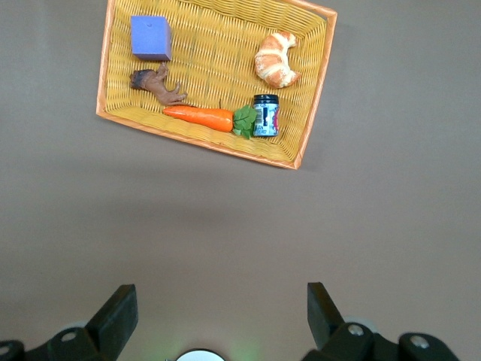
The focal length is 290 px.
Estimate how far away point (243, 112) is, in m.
0.551
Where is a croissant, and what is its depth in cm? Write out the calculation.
Position in the image: (273, 69)
Edges: (274, 33), (279, 87)
Span in the image = √((279 − 274)² + (87 − 33)²) = 54 px
True span ≈ 9.8 cm
Depth = focal length × true span ÷ span in the image = 290 × 9.8 ÷ 54 = 52.6 cm
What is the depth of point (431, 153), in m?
0.607
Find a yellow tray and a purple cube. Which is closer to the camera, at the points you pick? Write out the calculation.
Yellow tray: pixel (218, 34), depth ≈ 56.5 cm
Purple cube: pixel (151, 30), depth ≈ 50.4 cm
Comparison: 50.4 < 56.5
Answer: purple cube
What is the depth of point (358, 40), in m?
0.569
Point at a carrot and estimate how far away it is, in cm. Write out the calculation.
Position in the image: (219, 119)
Edges: (164, 108), (232, 122)
Span in the image = √((232 − 164)² + (122 − 108)²) = 69 px
True span ≈ 13.9 cm
Depth = focal length × true span ÷ span in the image = 290 × 13.9 ÷ 69 = 58.4 cm
